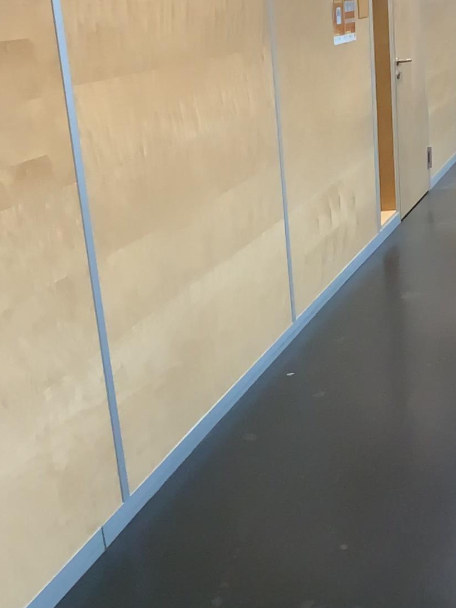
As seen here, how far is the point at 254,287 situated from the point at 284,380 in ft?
1.28

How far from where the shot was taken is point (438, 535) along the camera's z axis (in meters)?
2.51

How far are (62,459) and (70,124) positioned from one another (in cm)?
91

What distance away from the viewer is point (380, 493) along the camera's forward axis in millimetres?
2742

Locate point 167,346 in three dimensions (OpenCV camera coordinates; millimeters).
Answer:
(-203, 142, 2956)

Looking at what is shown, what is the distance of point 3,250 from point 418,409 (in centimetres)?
176

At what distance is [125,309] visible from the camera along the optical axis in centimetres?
268

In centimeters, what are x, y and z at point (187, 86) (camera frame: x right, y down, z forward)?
(-14, -74, 300)

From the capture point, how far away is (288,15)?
3939mm

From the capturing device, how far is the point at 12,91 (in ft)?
6.90

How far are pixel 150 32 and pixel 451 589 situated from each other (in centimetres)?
181

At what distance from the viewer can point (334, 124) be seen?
461cm

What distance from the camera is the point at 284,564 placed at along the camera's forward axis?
244 centimetres

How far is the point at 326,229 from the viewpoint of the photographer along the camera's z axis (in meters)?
4.52

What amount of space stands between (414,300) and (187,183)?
171 cm

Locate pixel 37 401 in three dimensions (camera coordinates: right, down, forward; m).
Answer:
(-0.49, 0.25, 2.27)

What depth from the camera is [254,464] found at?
2984mm
